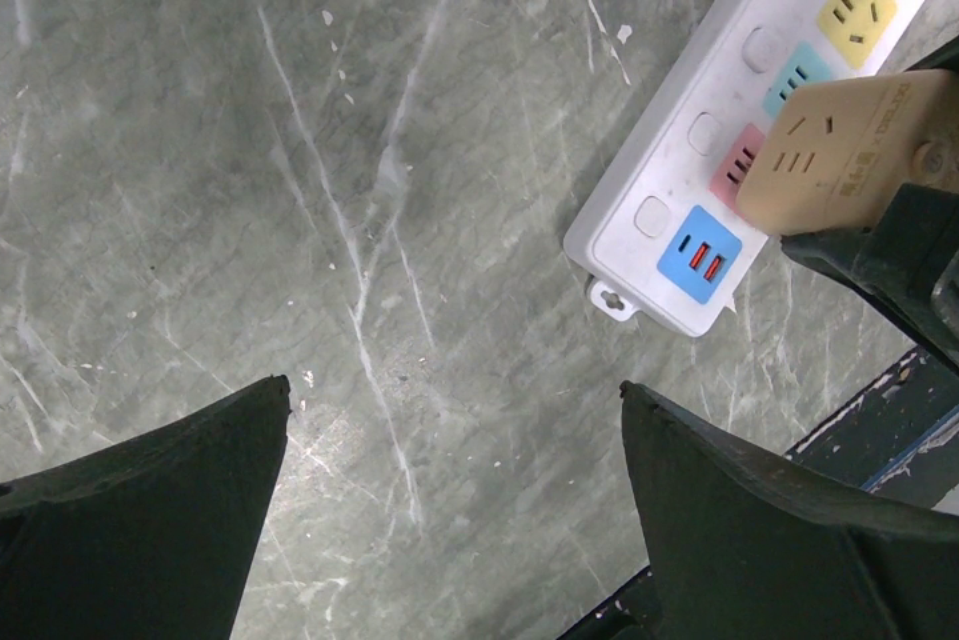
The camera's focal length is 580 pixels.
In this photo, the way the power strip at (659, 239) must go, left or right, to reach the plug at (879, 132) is right.
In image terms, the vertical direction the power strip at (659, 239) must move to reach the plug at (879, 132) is up.
